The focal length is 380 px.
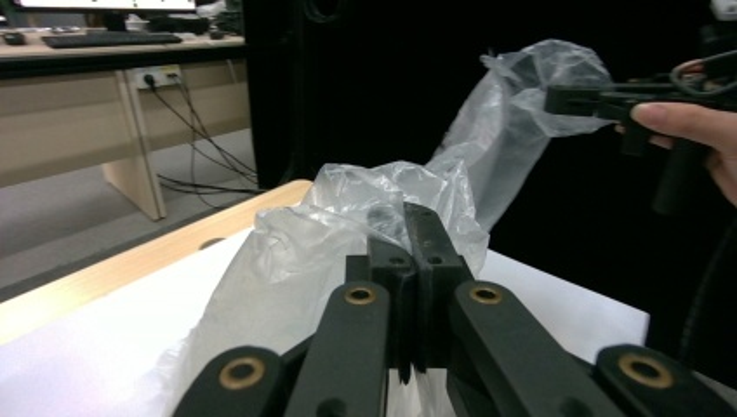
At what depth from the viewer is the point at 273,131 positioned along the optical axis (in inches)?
61.32

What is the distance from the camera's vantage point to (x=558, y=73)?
33.0cm

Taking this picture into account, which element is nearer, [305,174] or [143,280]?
[143,280]

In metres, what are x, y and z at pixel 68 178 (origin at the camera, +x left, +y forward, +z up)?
(1.665, 2.084, 0.167)

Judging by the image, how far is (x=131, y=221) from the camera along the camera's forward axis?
176.8 centimetres

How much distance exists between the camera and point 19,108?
124.1cm

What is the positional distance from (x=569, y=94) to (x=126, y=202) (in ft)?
6.985

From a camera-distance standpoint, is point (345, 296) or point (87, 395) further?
point (87, 395)

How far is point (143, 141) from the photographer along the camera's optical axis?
5.144ft

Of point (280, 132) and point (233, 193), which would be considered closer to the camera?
point (280, 132)

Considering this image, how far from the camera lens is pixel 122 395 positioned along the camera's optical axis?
0.328m

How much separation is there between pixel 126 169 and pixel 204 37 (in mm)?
727

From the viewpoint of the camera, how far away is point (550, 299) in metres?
0.470

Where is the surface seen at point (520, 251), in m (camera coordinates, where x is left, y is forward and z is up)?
(-0.487, 1.188, -0.137)

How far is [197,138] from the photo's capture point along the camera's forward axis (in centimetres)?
172.0

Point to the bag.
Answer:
(365, 209)

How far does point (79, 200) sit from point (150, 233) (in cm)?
53.8

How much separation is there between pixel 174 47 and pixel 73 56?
29.5cm
